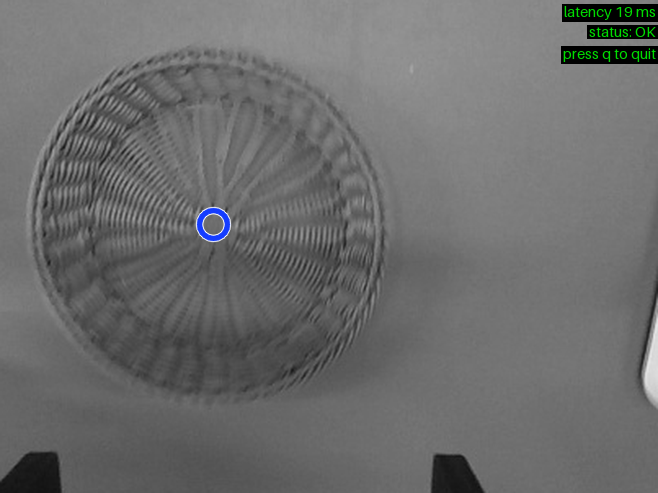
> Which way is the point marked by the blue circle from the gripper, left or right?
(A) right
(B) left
B
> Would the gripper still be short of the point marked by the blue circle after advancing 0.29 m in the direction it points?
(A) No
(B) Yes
B
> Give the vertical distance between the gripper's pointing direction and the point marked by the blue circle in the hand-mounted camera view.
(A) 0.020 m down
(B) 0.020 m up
B
